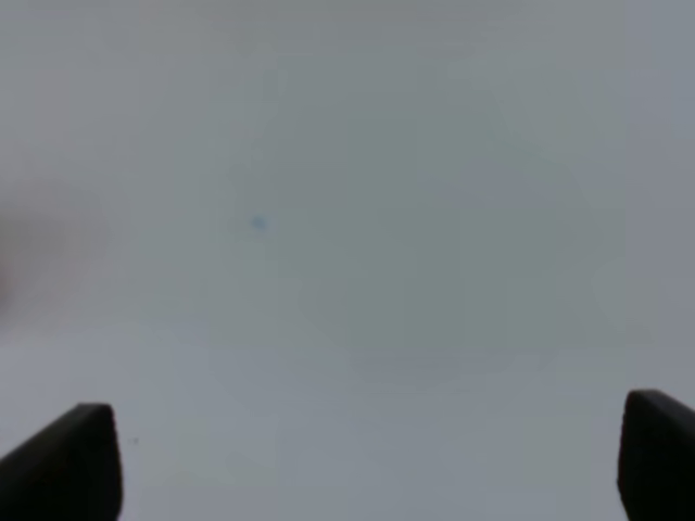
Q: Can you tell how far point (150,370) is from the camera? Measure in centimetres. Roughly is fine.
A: 34 centimetres
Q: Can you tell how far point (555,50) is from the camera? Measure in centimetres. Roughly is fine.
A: 33 centimetres
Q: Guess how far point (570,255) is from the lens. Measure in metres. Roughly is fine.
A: 0.33 metres
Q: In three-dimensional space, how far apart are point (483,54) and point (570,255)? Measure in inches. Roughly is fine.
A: 4 inches
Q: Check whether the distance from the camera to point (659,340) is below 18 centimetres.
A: no
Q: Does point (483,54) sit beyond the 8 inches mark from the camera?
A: yes
